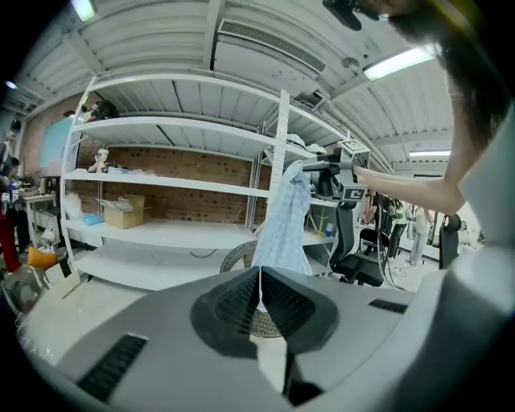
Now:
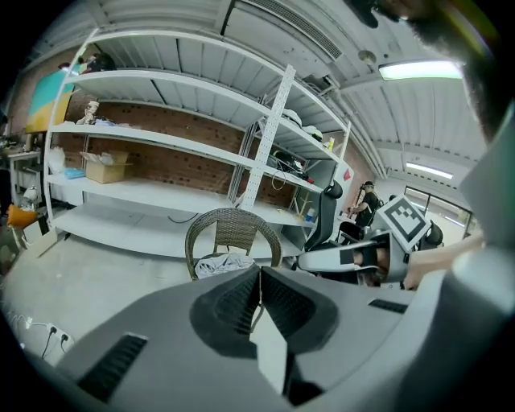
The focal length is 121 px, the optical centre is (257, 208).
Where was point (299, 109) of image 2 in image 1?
[299, 130]
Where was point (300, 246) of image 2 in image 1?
[324, 263]
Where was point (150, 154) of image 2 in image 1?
[166, 194]
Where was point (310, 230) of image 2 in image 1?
[331, 245]
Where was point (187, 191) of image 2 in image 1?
[207, 227]
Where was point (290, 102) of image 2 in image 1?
[289, 126]
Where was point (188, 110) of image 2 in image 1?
[196, 149]
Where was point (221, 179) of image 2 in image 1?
[237, 210]
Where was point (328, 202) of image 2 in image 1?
[344, 214]
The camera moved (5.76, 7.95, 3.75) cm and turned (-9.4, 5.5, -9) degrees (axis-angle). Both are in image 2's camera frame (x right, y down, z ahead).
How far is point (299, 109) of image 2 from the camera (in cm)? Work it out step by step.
Match in image 1: (299, 130)
Lens distortion: too large to triangulate
Estimated depth ≈ 116.3 cm
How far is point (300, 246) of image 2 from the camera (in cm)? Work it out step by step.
Match in image 1: (324, 263)
Lens distortion: too large to triangulate
Estimated depth ≈ 164.7 cm
